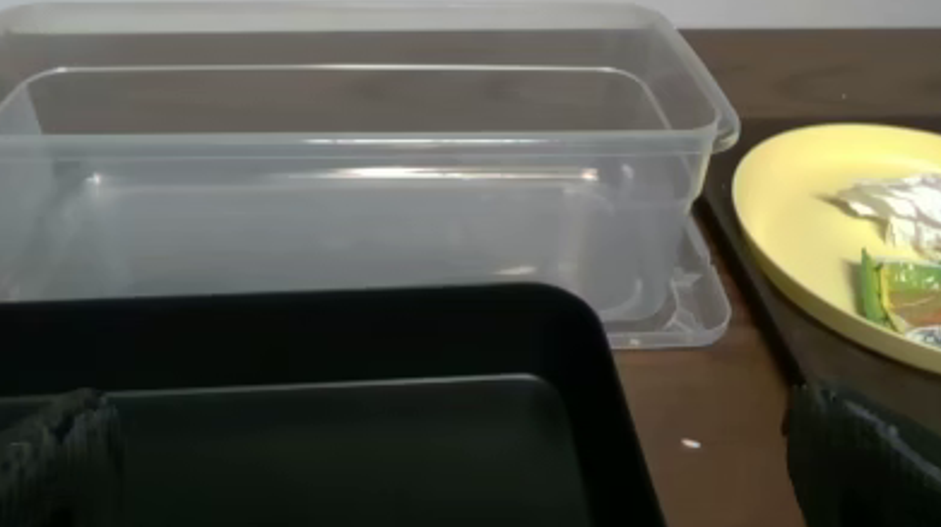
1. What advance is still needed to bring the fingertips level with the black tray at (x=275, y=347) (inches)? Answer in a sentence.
The gripper's remaining advance to be level with the black tray at (x=275, y=347) is 6.5 inches.
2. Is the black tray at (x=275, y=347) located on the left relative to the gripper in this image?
yes
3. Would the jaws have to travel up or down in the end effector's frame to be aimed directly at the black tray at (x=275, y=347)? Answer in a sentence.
For pointing at the black tray at (x=275, y=347), the required vertical shift in the end effector's frame is down.
